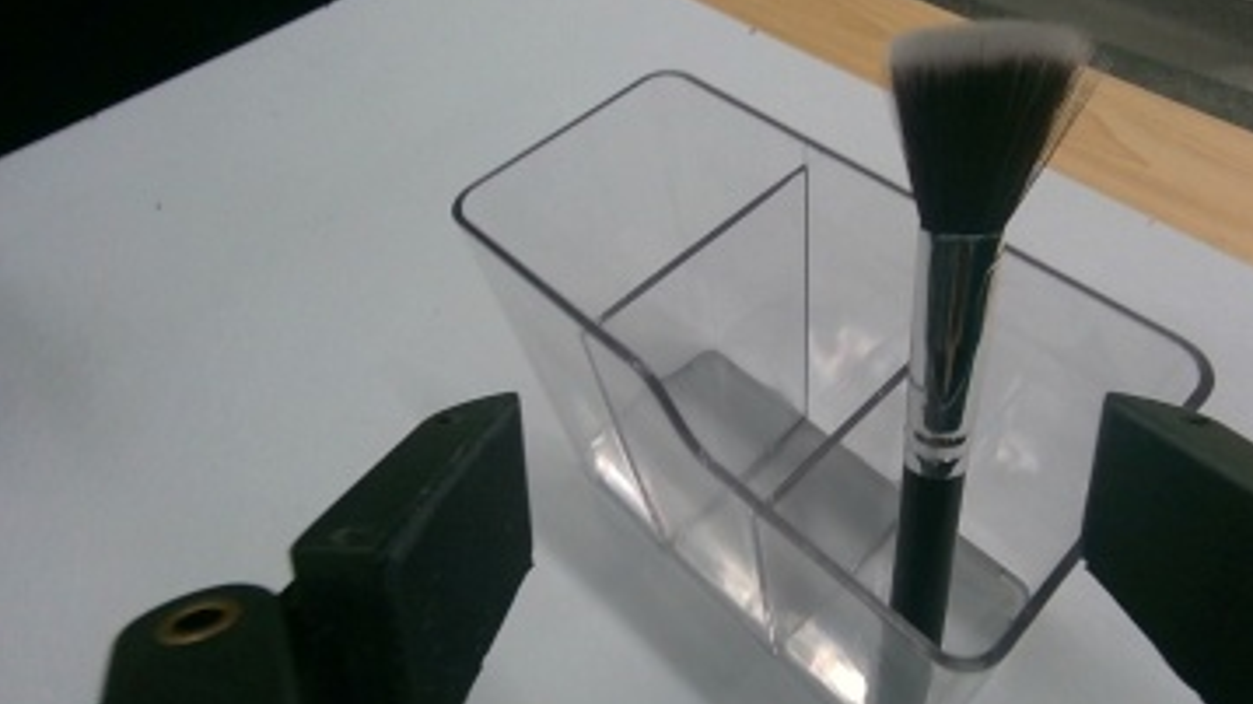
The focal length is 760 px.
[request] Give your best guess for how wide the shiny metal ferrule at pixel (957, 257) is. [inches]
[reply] 0.4in
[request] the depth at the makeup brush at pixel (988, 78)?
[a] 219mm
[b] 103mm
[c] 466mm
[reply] [b] 103mm
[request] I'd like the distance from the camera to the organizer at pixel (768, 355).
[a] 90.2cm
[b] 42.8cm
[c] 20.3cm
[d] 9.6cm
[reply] [c] 20.3cm
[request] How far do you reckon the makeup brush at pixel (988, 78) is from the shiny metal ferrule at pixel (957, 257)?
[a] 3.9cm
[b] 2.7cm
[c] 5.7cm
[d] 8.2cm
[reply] [b] 2.7cm
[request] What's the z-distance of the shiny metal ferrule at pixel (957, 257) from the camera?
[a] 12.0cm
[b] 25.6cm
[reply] [a] 12.0cm
